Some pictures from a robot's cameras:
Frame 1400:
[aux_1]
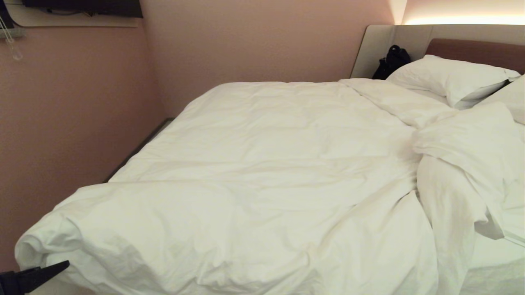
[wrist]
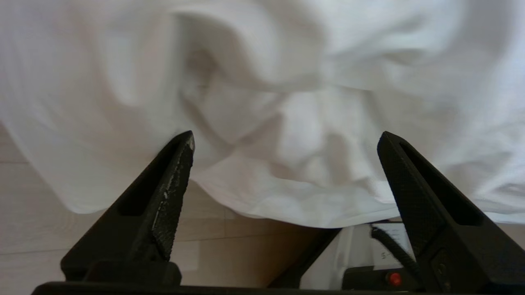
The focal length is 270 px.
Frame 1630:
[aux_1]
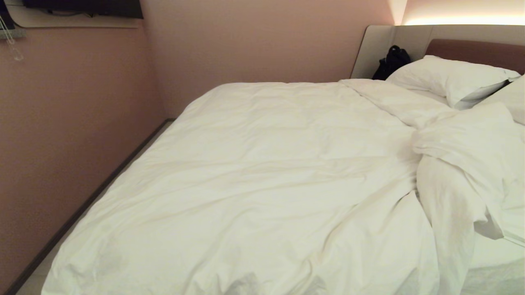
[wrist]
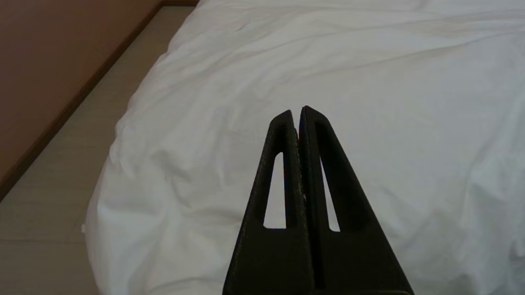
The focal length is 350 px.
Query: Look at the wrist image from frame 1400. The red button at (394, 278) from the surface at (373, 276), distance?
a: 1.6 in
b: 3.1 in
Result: a
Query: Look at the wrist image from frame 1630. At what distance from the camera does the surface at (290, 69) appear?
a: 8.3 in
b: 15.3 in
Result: b
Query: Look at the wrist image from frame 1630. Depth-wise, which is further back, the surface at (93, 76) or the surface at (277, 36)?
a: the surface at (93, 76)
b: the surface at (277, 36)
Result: a
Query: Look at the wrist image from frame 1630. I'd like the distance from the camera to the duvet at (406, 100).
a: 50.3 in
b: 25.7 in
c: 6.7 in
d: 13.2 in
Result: d
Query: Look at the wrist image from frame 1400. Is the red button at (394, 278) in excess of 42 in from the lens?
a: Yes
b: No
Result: b
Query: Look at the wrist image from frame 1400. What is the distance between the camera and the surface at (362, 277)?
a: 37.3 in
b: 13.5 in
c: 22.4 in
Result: c
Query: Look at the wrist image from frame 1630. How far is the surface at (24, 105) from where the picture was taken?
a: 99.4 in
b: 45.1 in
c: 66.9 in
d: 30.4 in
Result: b
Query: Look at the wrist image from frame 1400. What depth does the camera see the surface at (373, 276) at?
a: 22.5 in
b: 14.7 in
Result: a
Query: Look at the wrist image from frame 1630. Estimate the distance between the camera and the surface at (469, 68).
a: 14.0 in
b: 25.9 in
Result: a
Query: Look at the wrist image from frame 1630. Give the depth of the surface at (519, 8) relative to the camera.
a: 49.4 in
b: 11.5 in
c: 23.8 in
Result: c
